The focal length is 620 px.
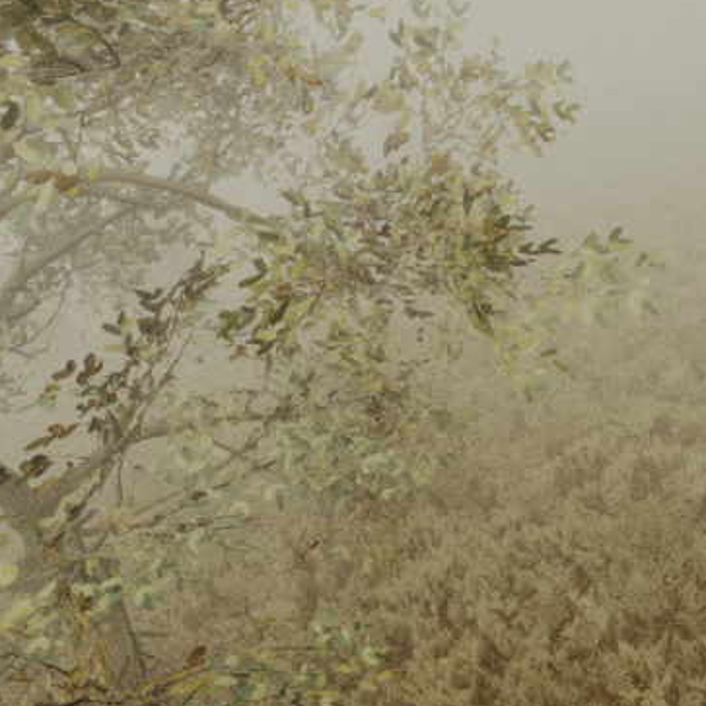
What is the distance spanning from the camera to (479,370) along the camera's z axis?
1185cm

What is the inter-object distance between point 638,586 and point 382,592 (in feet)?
9.32

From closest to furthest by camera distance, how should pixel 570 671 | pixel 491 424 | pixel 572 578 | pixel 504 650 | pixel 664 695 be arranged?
pixel 664 695 → pixel 570 671 → pixel 504 650 → pixel 572 578 → pixel 491 424

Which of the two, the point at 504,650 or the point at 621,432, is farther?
the point at 621,432

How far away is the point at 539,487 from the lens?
812 cm

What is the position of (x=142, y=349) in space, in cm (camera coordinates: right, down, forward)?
(-136, -7, 438)

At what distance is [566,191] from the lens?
20.6 m

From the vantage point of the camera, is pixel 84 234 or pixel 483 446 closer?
pixel 84 234

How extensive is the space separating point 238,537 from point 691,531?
20.7 feet

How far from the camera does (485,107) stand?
191 inches

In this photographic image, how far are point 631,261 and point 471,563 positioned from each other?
8778 millimetres

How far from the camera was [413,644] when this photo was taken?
742 cm

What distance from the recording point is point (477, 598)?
7415mm

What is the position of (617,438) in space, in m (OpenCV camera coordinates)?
(3.89, 1.22, 8.98)

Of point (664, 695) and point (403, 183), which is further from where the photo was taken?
point (664, 695)

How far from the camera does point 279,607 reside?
8.42 metres

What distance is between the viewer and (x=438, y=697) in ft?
20.5

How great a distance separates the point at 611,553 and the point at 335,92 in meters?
5.95

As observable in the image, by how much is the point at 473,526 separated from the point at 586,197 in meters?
14.4

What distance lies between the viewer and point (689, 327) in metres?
10.7

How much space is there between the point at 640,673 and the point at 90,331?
2054 centimetres

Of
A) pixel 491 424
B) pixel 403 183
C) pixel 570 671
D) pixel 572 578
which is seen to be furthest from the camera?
pixel 491 424
